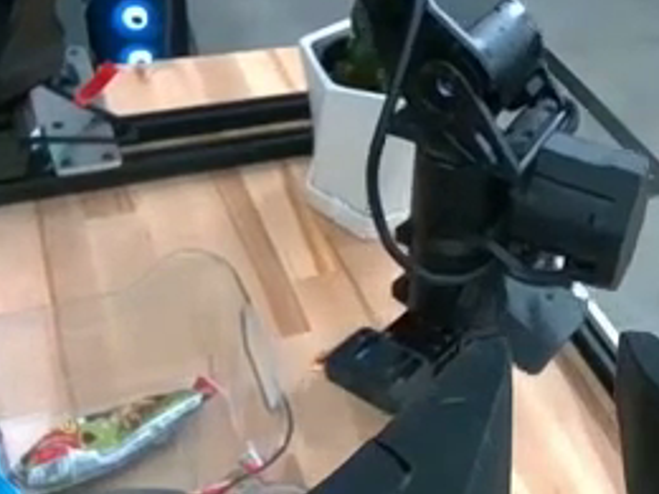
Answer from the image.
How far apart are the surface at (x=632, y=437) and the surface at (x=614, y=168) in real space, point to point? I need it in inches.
About 13.1 inches apart.

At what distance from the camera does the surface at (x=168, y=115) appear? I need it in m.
Its depth is about 0.784 metres.

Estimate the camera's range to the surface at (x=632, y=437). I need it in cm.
I'd estimate 9.2 centimetres.

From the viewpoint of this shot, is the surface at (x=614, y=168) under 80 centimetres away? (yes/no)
yes

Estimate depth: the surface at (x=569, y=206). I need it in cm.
40.4 centimetres from the camera.

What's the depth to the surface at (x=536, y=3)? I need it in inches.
112.1 inches from the camera.

